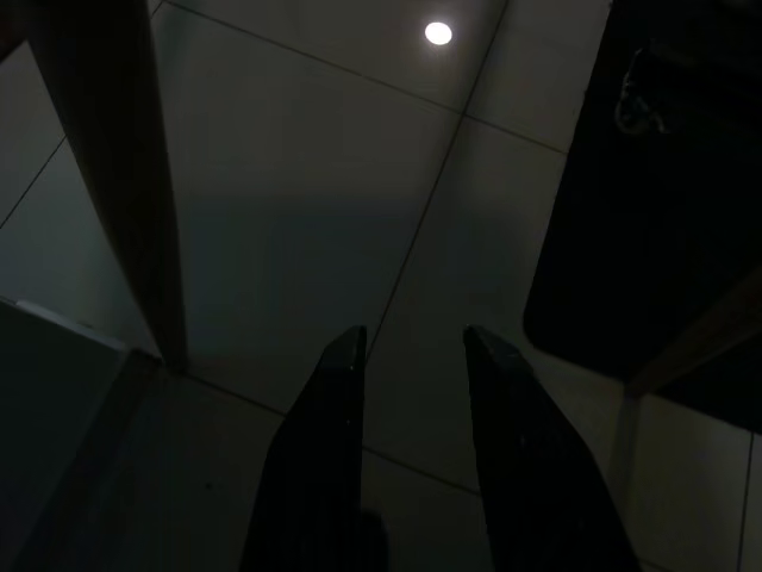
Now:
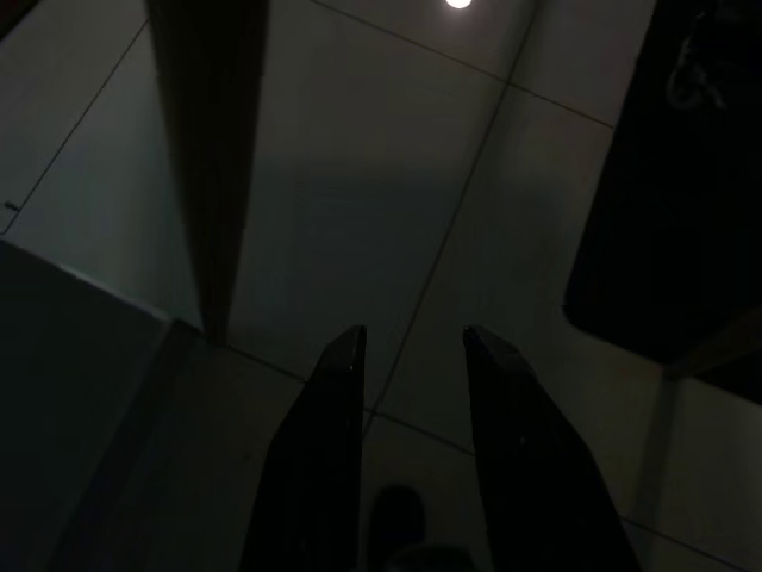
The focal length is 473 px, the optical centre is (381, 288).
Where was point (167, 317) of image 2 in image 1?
[123, 347]
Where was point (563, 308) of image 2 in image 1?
[522, 328]
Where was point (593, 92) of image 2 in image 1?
[545, 122]
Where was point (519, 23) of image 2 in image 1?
[473, 59]
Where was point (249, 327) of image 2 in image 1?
[211, 355]
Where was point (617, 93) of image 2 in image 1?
[568, 122]
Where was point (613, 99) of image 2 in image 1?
[565, 128]
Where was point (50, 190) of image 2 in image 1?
[18, 227]
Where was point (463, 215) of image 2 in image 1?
[422, 241]
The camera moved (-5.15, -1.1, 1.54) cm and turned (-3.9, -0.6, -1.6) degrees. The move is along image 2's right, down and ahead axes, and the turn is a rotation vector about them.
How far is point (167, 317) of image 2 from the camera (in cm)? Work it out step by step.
Same point in image 1: (123, 347)
Lens distortion: small
With the camera's turn undone = (123, 347) rotated by (3.9, 0.6, 1.6) degrees = (130, 307)
Disparity in x = 130 - 167 = -37 px
Pixels from centre = 130 - 381 = -251 px
Depth = (focal length * move right - pixels from centre * move ahead) / disparity = (473 * (-5.15) - (-251) * 1.54) / (-37) = (-2435.95 - (-386.54)) / (-37) = -2049.41 / (-37) = 55.4 cm
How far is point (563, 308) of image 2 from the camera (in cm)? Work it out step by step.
Same point in image 1: (522, 328)
Lens distortion: small
With the camera's turn undone = (522, 328) rotated by (3.9, 0.6, 1.6) degrees = (526, 300)
Disparity in x = 526 - 563 = -37 px
Pixels from centre = 526 - 381 = 145 px
Depth = (focal length * move right - pixels from centre * move ahead) / disparity = (473 * (-5.15) - 145 * 1.54) / (-37) = (-2435.95 - 223.3) / (-37) = -2659.25 / (-37) = 71.9 cm
